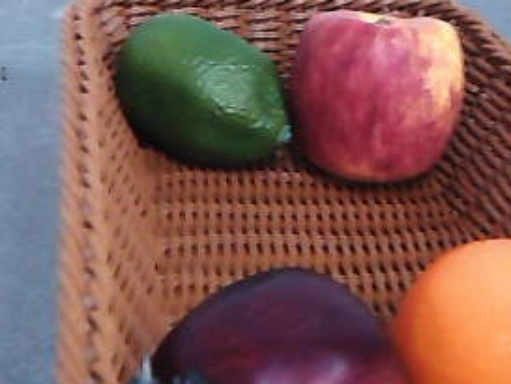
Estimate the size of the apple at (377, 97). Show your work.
True size ~ 7.0 cm
Edge pixels: (288, 90), (461, 104)
Size in pixels = sqrt((461 - 288)**2 + (104 - 90)**2) = 174 px
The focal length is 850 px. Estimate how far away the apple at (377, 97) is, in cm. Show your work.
Depth = focal length * true size / size in pixels = 850 * 7.0 / 174 = 34.2 cm
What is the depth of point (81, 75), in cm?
32.9
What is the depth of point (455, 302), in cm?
23.2
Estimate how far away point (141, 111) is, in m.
0.37
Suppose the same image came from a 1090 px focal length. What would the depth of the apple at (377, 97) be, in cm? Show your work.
Depth = focal length * true size / size in pixels = 1090 * 7.0 / 174 = 43.9 cm
